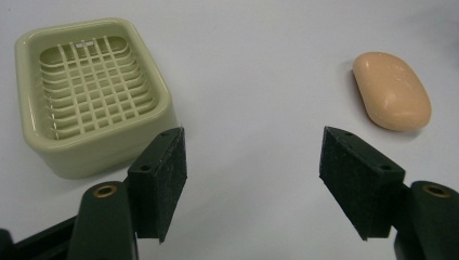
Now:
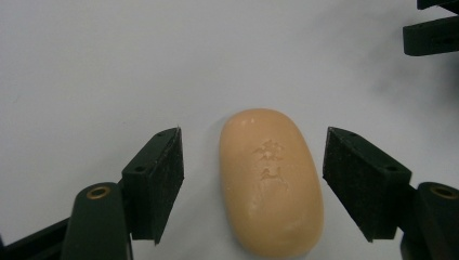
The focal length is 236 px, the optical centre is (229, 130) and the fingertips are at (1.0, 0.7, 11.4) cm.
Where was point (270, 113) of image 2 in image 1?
[388, 55]
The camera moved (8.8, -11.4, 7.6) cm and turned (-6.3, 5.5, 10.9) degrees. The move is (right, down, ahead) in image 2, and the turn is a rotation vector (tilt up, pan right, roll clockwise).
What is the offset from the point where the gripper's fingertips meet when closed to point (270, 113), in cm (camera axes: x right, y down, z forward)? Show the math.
Match in image 1: (388, 55)
Lens distortion: small
Without the rotation = (388, 55) rotated by (6.3, -5.5, -10.9) degrees = (345, 4)
Parallax in y = 4 - 113 = -109 px
Pixels from centre = 4 - 130 = -126 px
Depth = (focal length * move down - pixels from centre * move ahead) / parallax = (236 * (-11.4) - (-126) * 7.6) / (-109) = (-2690.4 - (-957.6)) / (-109) = -1732.8 / (-109) = 15.9 cm
Right of the camera = (x - centre x) * depth / focal length = (270 - 229) * 15.9 / 236 = 2.8 cm
Down from the camera = (y - centre y) * depth / focal length = (113 - 130) * 15.9 / 236 = -1.1 cm
From the fingertips = (right, down, depth) - fingertips = (2.8, -1.1, 15.9) - (1.0, 0.7, 11.4) = (1.8, -1.8, 4.5) cm
Between the fingers? no
